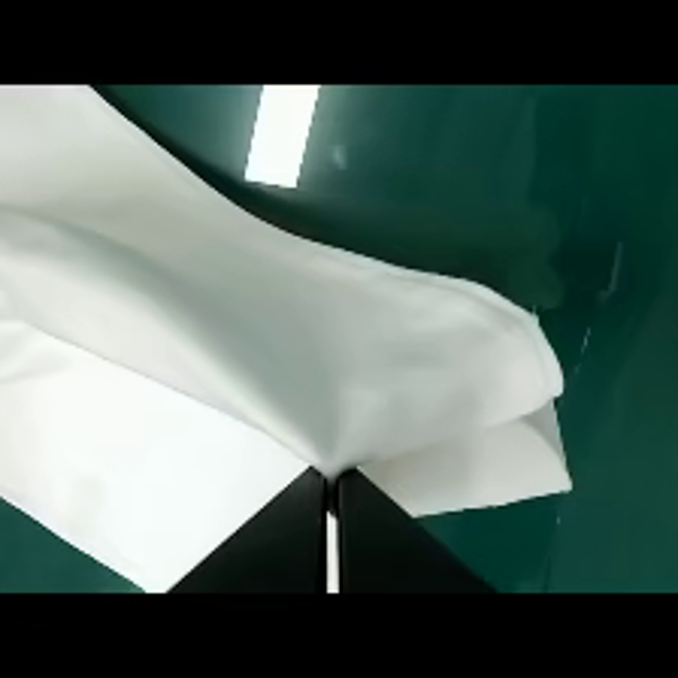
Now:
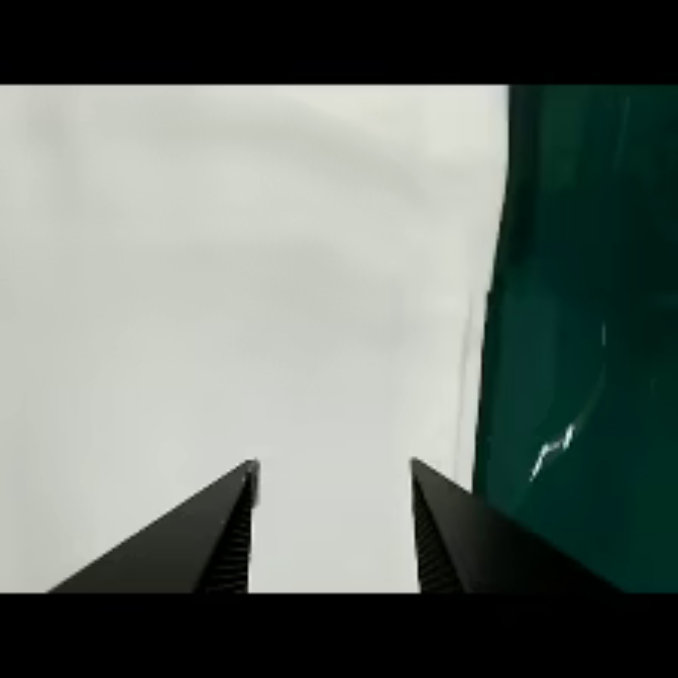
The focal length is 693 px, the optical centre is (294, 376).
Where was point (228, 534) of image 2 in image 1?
on the gripper
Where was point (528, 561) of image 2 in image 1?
on the gripper
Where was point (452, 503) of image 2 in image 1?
on the gripper
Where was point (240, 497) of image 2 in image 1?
on the gripper
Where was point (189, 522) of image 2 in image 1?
on the gripper
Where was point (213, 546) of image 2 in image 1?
on the gripper
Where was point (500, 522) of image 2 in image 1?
on the gripper
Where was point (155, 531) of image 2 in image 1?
on the gripper
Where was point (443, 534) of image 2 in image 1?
on the gripper
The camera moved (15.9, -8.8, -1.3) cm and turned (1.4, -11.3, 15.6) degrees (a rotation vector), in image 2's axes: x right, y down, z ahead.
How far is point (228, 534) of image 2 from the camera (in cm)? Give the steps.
Match in image 1: it moves with the camera, so can't triangulate
Depth by eye ≈ 13.8 cm
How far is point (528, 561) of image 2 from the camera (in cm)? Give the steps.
Match in image 1: it moves with the camera, so can't triangulate
Depth by eye ≈ 11.2 cm
